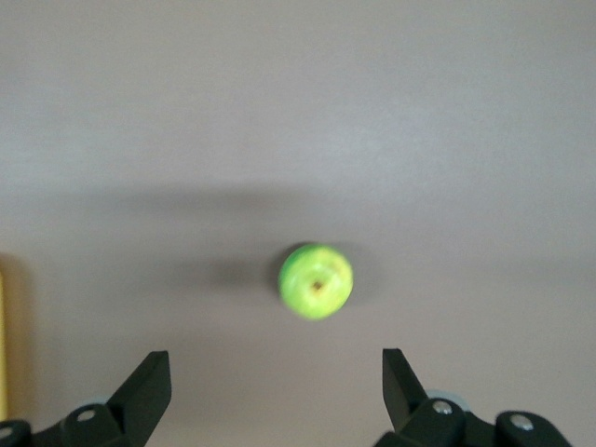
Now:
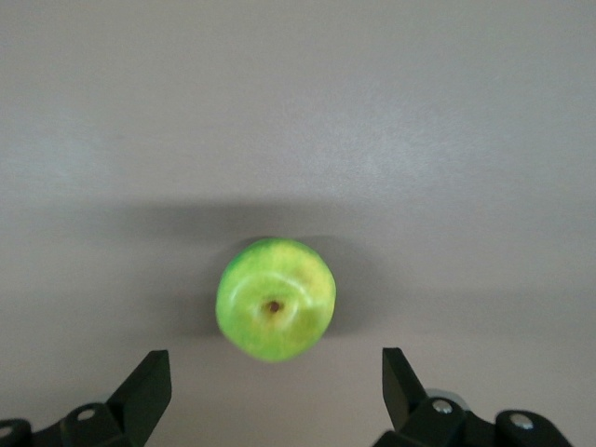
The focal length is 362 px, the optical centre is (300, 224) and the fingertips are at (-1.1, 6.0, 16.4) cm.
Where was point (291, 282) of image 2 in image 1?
[328, 271]
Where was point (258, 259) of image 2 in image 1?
[309, 257]
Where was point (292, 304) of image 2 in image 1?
[328, 284]
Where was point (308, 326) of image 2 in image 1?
[337, 297]
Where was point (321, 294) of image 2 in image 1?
[345, 279]
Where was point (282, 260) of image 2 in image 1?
[323, 258]
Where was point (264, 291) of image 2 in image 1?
[312, 277]
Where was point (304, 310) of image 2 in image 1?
[334, 288]
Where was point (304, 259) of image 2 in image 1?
[335, 257]
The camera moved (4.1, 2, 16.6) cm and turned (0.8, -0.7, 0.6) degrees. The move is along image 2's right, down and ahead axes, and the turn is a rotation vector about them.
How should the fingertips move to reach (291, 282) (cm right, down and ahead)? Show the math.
In image 1: (328, 271)
Lens distortion: small
Without the rotation = (328, 271) rotated by (-0.8, 0.7, -0.6) degrees = (333, 276)
Parallax in x = 333 - 291 = 42 px
Pixels from centre = 333 - 300 = 33 px
Depth = (focal length × move right - pixels from centre × move ahead) / parallax = (362 × 4.1 - 33 × 16.6) / 42 = (1484.2 - 547.8) / 42 = 936.4 / 42 = 22.3 cm
Right of the camera = (x - centre x) × depth / focal length = (291 - 300) × 22.3 / 362 = -0.6 cm
Down from the camera = (y - centre y) × depth / focal length = (282 - 224) × 22.3 / 362 = 3.6 cm
From the fingertips = (right, down, depth) - fingertips = (-0.6, 3.6, 22.3) - (-1.1, 6.0, 16.4) = (0.5, -2.4, 5.9) cm
Between the fingers? no
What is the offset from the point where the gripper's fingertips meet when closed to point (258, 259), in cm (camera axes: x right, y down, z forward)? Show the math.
In image 1: (309, 257)
Lens distortion: small
Without the rotation = (309, 257) rotated by (-0.8, 0.7, -0.6) degrees = (314, 262)
Parallax in x = 314 - 258 = 56 px
Pixels from centre = 314 - 300 = 14 px
Depth = (focal length × move right - pixels from centre × move ahead) / parallax = (362 × 4.1 - 14 × 16.6) / 56 = (1484.2 - 232.4) / 56 = 1251.8 / 56 = 22.4 cm
Right of the camera = (x - centre x) × depth / focal length = (258 - 300) × 22.4 / 362 = -2.6 cm
Down from the camera = (y - centre y) × depth / focal length = (259 - 224) × 22.4 / 362 = 2.2 cm
From the fingertips = (right, down, depth) - fingertips = (-2.6, 2.2, 22.4) - (-1.1, 6.0, 16.4) = (-1.5, -3.8, 6.0) cm
Between the fingers? no
